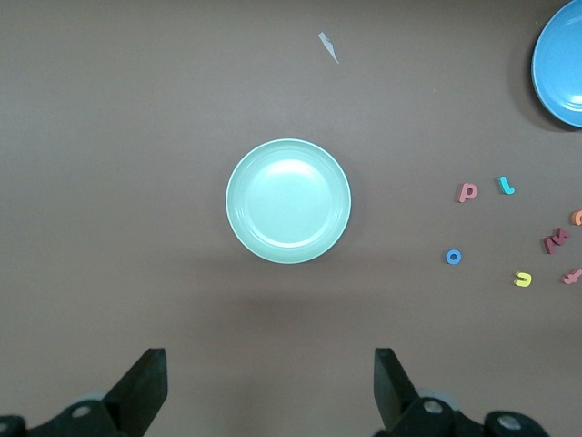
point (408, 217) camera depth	58 cm
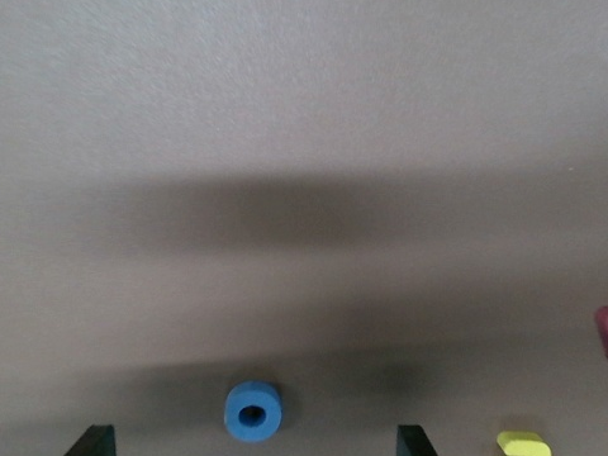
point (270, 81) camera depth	18 cm
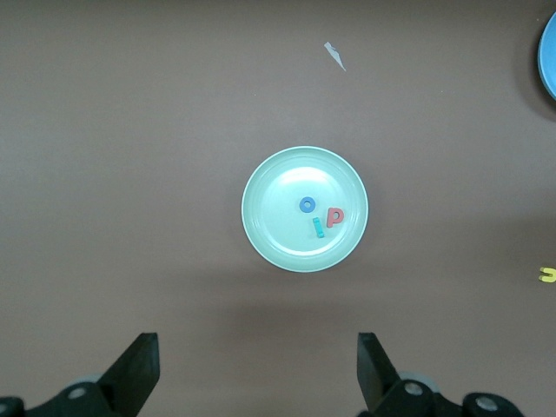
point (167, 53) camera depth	54 cm
